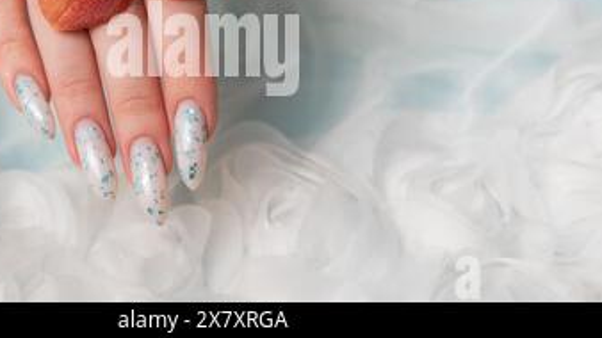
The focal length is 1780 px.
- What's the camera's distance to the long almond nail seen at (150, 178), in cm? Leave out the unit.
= 50.3
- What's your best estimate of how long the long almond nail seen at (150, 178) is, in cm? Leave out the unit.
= 2.5
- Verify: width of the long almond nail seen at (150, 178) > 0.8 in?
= Nope
